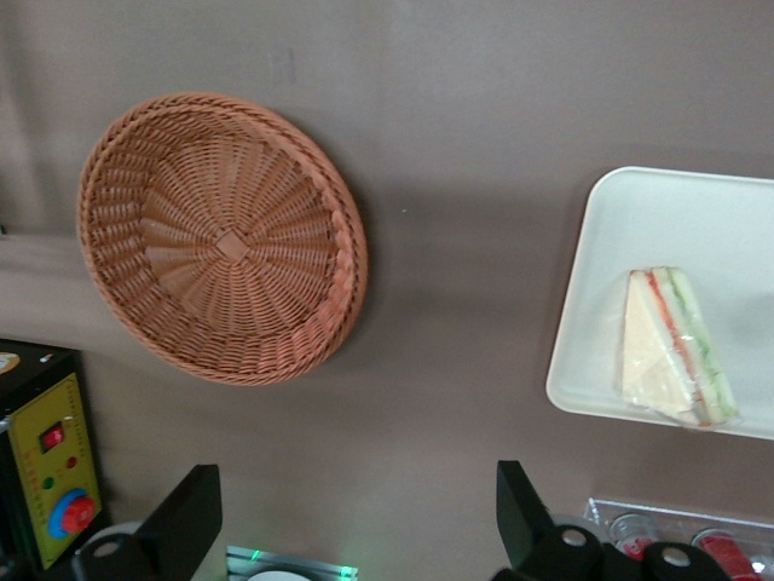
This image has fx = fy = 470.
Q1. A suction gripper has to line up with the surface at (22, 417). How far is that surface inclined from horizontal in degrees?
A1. 89

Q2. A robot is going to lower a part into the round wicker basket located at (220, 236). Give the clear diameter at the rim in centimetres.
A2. 27.7

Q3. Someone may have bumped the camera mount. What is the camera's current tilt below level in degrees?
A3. 67

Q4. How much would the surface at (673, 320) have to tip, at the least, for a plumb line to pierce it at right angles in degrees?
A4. 48

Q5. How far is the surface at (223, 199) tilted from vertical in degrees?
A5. 89

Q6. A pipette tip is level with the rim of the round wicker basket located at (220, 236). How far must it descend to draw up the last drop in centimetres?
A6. 5.1

